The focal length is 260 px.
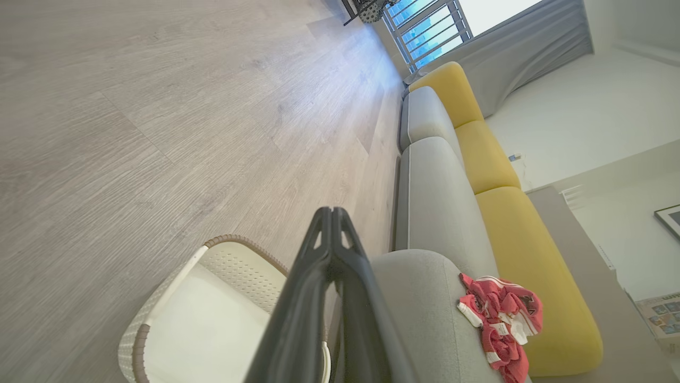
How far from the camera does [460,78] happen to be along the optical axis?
2.668 meters

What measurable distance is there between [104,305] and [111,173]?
216 mm

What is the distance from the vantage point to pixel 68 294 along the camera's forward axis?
13.34 inches

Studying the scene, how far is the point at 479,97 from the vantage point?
10.678 feet

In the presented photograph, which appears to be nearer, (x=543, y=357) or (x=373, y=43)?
(x=543, y=357)

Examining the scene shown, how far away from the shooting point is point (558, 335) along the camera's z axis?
3.437 feet

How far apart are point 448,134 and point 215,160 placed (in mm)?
1731

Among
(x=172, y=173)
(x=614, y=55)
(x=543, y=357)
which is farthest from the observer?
(x=614, y=55)

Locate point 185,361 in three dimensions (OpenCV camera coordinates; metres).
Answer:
(-0.230, 0.271, 0.381)

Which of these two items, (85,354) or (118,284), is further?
(118,284)

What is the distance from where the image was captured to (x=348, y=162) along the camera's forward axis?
1.217 m

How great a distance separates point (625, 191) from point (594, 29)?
7.025 ft

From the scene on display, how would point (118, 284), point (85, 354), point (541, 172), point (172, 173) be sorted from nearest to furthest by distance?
1. point (85, 354)
2. point (118, 284)
3. point (172, 173)
4. point (541, 172)

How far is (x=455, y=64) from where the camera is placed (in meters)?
2.705

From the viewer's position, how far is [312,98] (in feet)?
3.810

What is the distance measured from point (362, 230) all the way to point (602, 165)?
205.8 centimetres

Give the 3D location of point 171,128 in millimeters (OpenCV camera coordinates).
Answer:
(-365, -120, 565)

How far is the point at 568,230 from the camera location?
1627 mm

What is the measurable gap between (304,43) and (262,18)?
0.927 ft

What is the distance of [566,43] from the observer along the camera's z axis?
2891 millimetres

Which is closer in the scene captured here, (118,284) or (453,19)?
(118,284)

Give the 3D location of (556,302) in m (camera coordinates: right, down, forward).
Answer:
(1.004, 0.547, 1.137)

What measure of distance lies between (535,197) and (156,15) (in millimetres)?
2458
